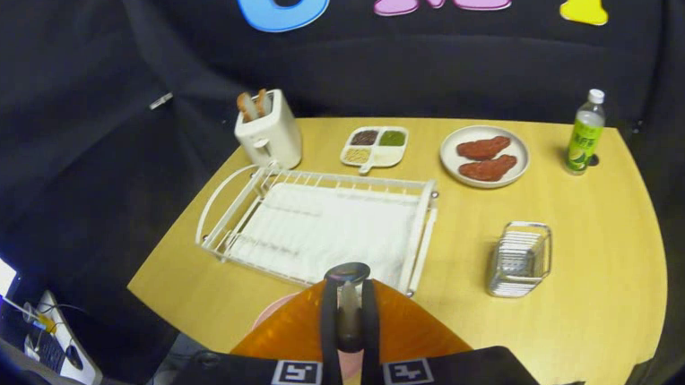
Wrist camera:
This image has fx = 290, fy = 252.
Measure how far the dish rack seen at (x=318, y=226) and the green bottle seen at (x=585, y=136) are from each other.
58.1 centimetres.
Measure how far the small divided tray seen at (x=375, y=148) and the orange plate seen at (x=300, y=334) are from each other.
65.9 centimetres.
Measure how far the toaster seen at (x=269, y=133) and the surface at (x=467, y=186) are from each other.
45.0 centimetres.
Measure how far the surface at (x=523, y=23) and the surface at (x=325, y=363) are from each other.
84.7 centimetres.
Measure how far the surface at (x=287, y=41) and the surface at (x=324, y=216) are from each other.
59.8 centimetres.
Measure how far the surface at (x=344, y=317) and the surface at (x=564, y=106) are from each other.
92.5 centimetres.
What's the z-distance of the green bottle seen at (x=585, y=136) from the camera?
42.8 centimetres.
